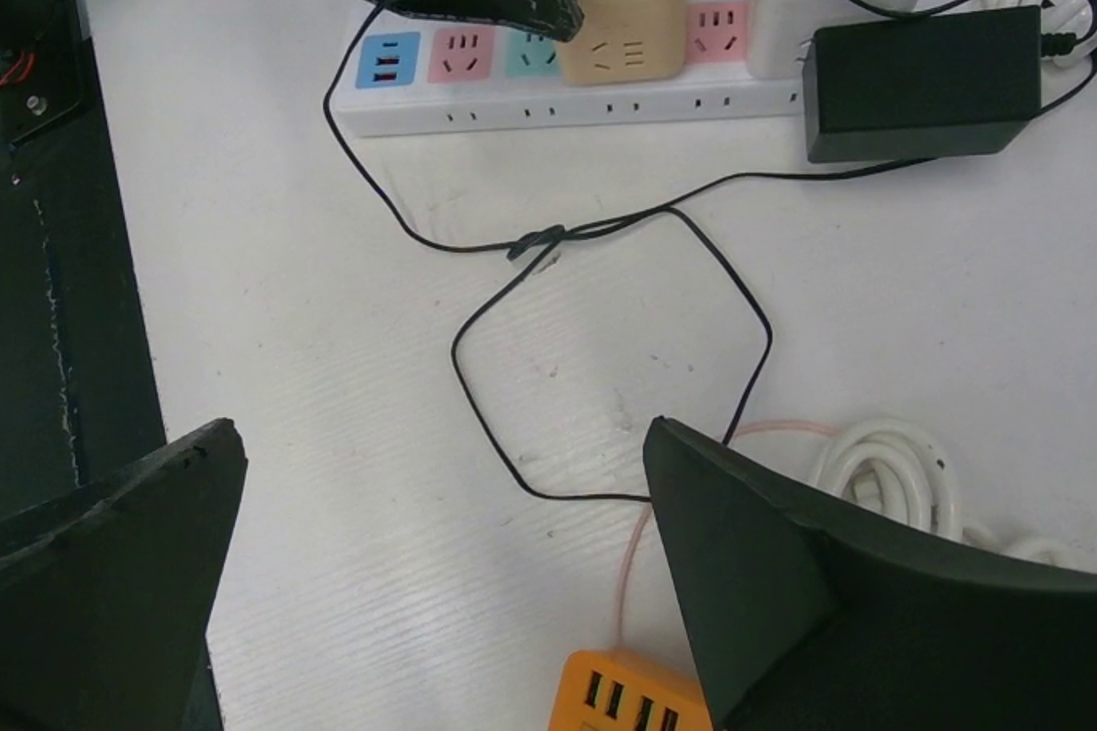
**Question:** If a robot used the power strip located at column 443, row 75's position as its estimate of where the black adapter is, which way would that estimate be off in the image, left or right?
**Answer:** left

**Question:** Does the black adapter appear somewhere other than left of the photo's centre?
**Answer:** yes

